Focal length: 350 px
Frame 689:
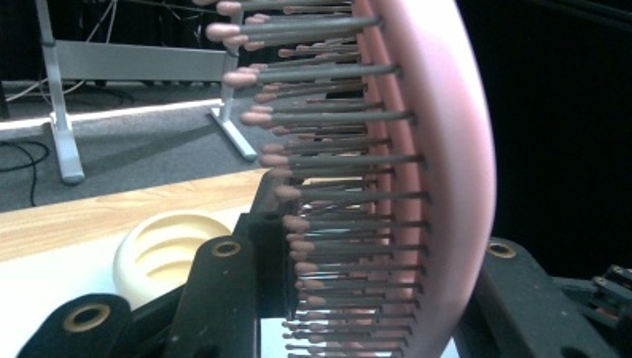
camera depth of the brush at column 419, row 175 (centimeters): 5.6
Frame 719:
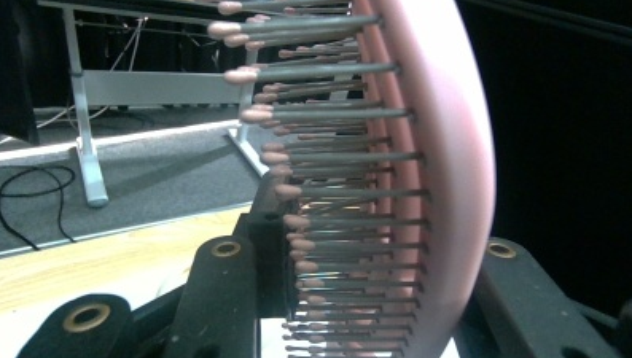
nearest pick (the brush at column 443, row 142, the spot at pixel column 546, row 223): brush at column 443, row 142
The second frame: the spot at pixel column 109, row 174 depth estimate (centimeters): 148.3
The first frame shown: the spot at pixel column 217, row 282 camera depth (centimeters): 6.3
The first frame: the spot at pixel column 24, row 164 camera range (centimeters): 127.4
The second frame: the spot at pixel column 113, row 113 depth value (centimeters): 190.6
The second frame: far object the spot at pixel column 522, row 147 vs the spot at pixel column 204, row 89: spot at pixel column 204, row 89
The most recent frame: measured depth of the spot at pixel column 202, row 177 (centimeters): 162.9
